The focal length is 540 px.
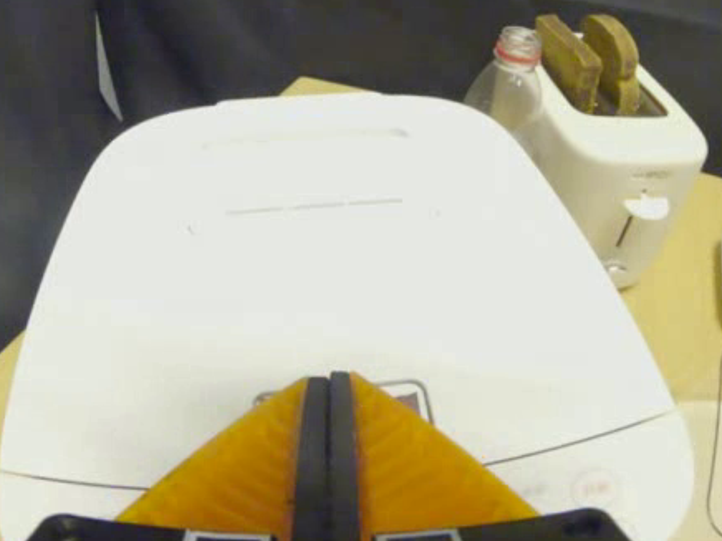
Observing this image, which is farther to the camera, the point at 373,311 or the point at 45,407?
the point at 373,311

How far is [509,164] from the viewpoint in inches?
10.97

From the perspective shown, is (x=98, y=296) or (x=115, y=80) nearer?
(x=98, y=296)

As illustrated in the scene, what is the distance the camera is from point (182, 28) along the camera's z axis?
70.9 cm

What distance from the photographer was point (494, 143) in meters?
0.29

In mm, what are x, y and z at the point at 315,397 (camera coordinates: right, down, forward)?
(-12, 42, 149)

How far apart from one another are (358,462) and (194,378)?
92 millimetres

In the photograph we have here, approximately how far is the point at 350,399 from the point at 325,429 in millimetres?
18

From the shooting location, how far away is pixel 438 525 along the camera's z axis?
9.4 cm

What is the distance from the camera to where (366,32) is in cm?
65.4

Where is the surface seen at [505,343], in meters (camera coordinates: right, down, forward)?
(0.057, 0.034, 0.204)

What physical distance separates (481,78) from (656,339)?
0.32 meters

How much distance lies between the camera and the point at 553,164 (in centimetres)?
39.6

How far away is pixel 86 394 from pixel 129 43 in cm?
79.1

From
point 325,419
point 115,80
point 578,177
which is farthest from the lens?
point 115,80

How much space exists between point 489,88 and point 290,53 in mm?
397

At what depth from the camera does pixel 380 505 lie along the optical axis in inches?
4.02

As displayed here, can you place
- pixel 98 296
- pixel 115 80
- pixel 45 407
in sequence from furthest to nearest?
pixel 115 80
pixel 98 296
pixel 45 407

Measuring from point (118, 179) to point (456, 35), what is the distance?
0.54 metres

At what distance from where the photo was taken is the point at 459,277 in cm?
22.7

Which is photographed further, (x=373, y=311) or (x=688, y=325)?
(x=688, y=325)

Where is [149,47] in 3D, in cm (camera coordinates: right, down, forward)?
(-35.2, -40.8, 75.0)

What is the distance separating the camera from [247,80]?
0.77 meters
